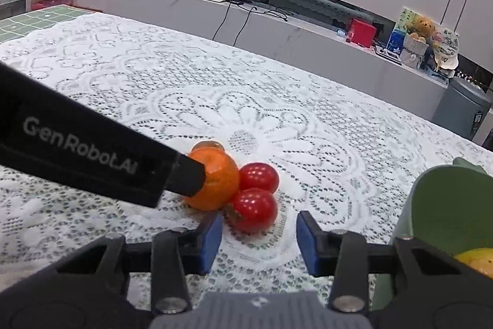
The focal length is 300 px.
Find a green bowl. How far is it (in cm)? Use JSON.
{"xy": [459, 209], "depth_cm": 19.4}
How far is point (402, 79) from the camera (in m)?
1.417
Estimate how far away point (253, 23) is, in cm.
147.3
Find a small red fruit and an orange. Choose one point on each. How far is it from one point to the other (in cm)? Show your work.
Small red fruit: pixel (252, 211), depth: about 18.9 cm
Orange: pixel (221, 182), depth: about 19.2 cm
Offset in the image plane: about 2.7 cm
Depth offset = 19.2 - 18.9 = 0.3 cm
Straight-line distance = sqrt(offset in the image plane^2 + depth offset^2) = sqrt(2.7^2 + 0.3^2) = 2.7 cm
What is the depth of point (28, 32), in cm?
40.3
